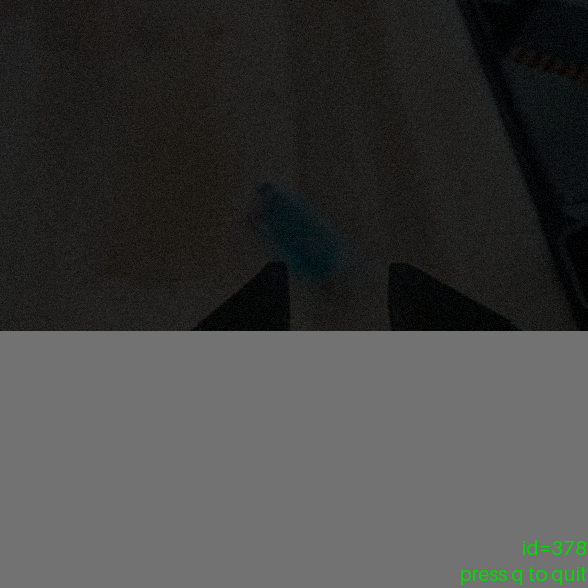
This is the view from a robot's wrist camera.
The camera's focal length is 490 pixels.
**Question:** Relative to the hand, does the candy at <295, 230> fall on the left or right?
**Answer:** left

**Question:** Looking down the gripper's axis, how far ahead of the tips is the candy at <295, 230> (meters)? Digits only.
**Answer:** 0.106

